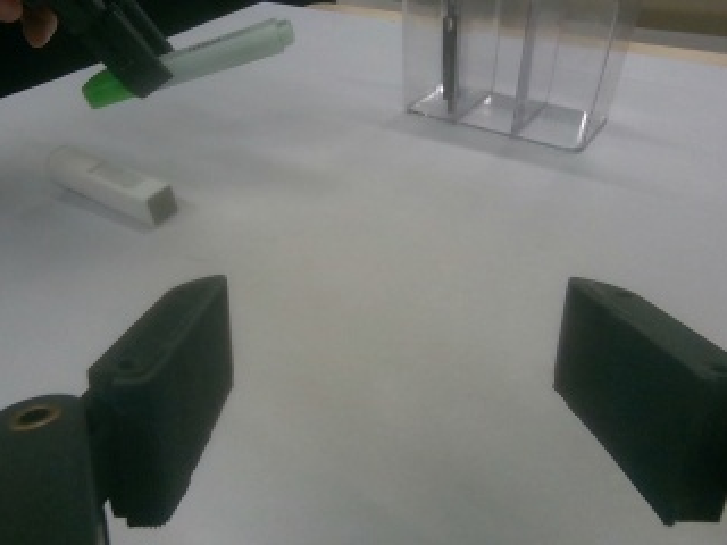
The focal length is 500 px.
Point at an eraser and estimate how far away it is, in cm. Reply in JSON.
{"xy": [123, 189], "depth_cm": 26.8}
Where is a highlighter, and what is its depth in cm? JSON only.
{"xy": [260, 39], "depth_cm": 26.7}
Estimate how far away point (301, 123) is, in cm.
35.6
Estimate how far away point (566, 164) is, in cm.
28.9
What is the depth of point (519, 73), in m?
0.29
